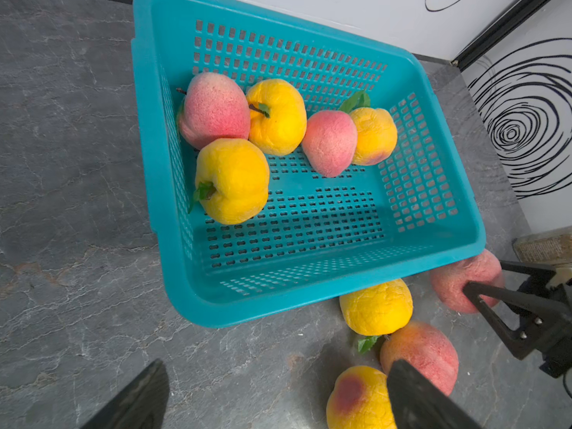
Find the left/right offset of the pink peach at (329, 142) relative to the tips of the gripper. Round it. Tell me briefly.
Answer: 6 cm right, approximately.
Is the target, the teal basket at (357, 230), left or right of where the fingers are? Tell me briefly.
Answer: I'm going with right.
Would the teal basket remain out ahead of the end effector after it moves 20 cm forward?
Answer: yes
